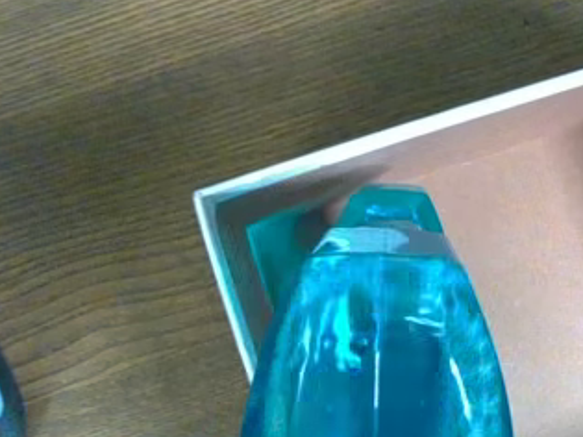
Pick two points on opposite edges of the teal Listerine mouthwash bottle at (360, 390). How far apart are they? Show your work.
Real span ≈ 3.5 cm
Edge pixels: (250, 390), (504, 390)
Apparent span = 504 − 250 = 254 px
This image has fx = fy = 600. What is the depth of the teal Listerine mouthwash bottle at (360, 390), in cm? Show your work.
Distance = focal length × real span / apparent span = 600 × 3.5 / 254 = 8.3 cm
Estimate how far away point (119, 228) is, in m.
0.234
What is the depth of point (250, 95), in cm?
24.0
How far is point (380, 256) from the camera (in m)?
0.086
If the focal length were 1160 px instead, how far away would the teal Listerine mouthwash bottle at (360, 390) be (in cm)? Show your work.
Distance = focal length × real span / apparent span = 1160 × 3.5 / 254 = 16.0 cm
